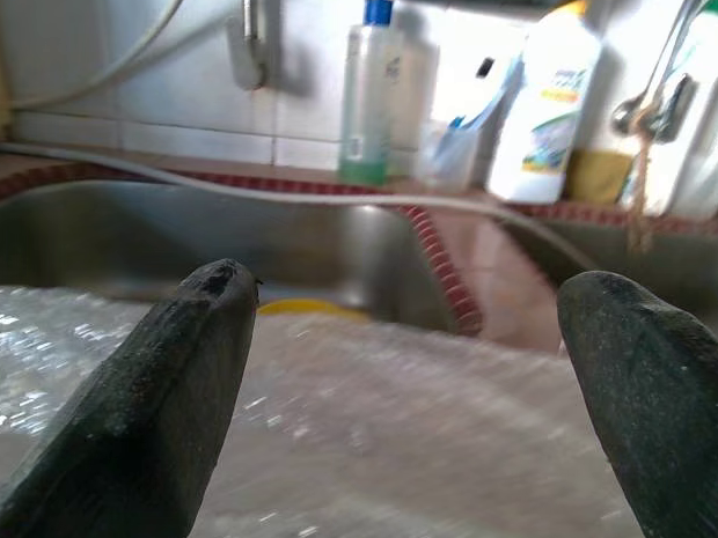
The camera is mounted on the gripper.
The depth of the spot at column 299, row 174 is 586 millimeters.
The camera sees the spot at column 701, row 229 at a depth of 586 millimeters.
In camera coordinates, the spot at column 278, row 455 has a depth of 153 millimeters.
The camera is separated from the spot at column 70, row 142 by 581 millimeters.
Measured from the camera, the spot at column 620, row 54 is 559 millimeters away.
